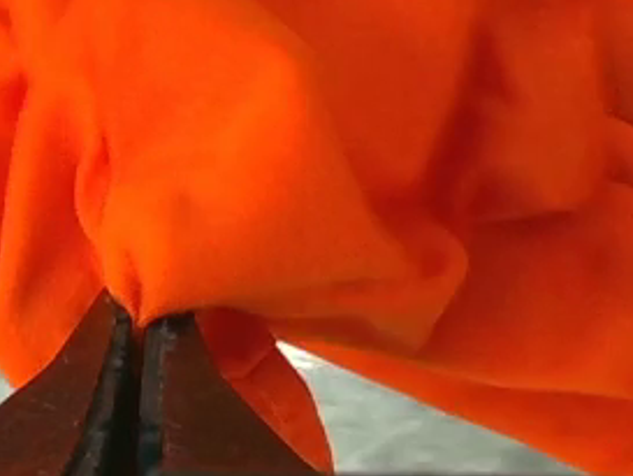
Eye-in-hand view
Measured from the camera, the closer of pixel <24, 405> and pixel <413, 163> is pixel <24, 405>.
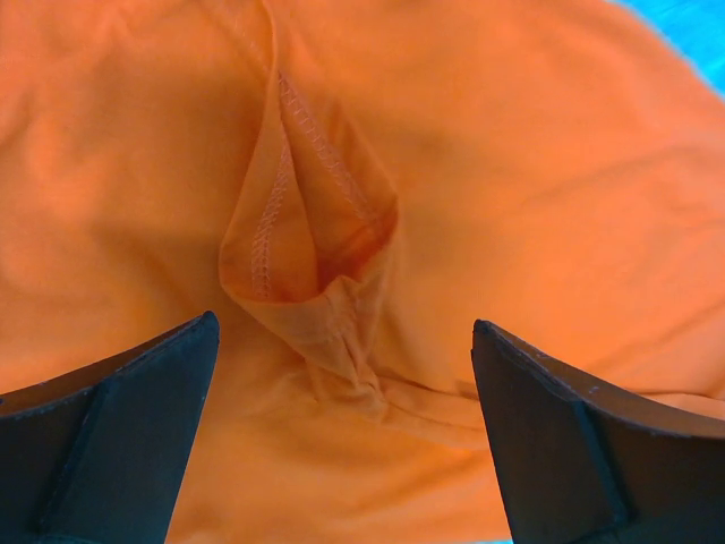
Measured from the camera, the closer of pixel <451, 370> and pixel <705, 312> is pixel <451, 370>.
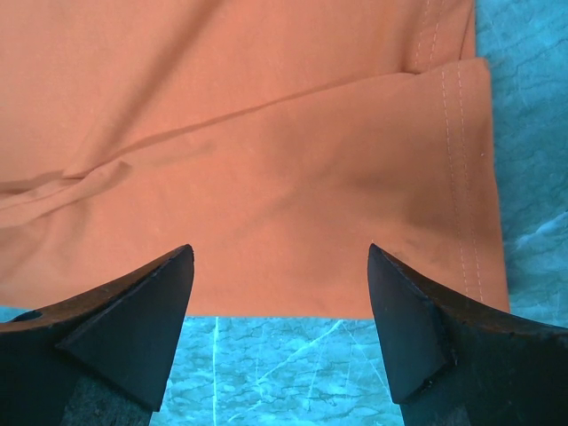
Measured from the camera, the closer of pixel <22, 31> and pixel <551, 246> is pixel <551, 246>.
